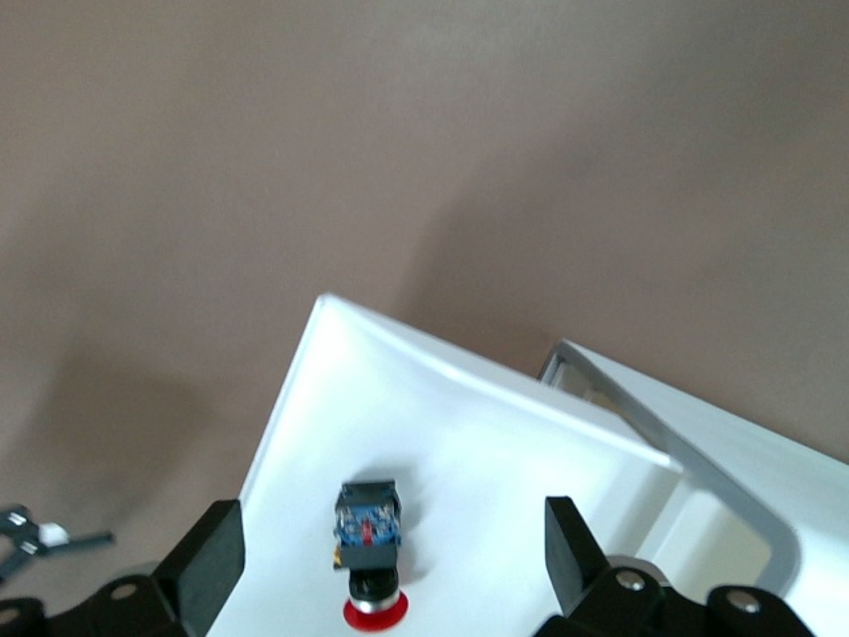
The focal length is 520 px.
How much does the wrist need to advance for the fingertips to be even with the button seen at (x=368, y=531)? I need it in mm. 115 mm
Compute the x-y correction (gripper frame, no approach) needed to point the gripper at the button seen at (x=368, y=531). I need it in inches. left 0.8 in, down 2.8 in
